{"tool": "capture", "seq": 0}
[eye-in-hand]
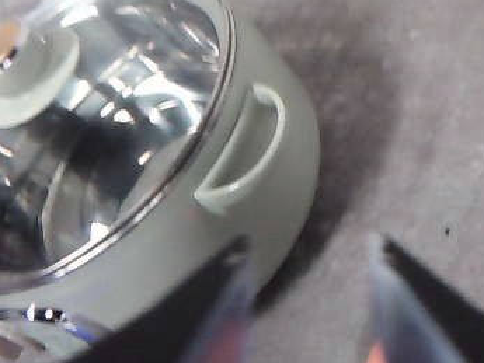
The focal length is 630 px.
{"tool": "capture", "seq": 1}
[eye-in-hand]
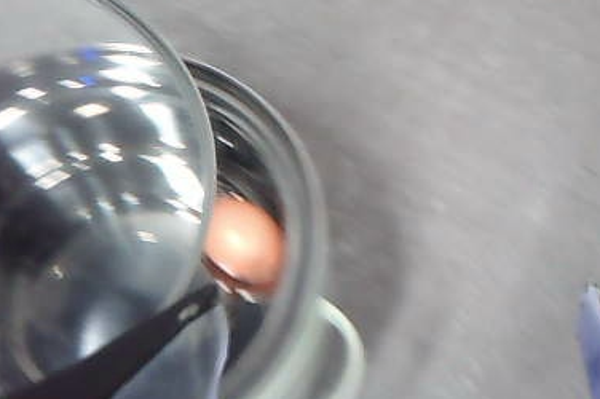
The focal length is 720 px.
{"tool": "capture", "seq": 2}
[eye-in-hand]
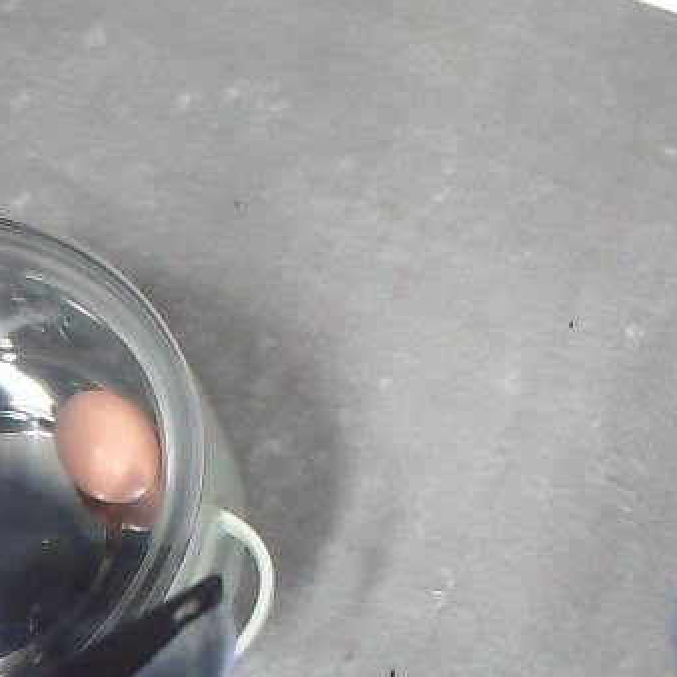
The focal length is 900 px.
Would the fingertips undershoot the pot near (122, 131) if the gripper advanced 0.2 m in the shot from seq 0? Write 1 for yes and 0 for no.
1
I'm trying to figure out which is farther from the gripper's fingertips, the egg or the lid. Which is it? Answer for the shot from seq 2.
the lid
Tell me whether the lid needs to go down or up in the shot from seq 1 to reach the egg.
down
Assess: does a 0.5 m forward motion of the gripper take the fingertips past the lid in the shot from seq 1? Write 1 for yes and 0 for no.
1
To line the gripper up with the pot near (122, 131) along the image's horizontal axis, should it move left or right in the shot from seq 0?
left
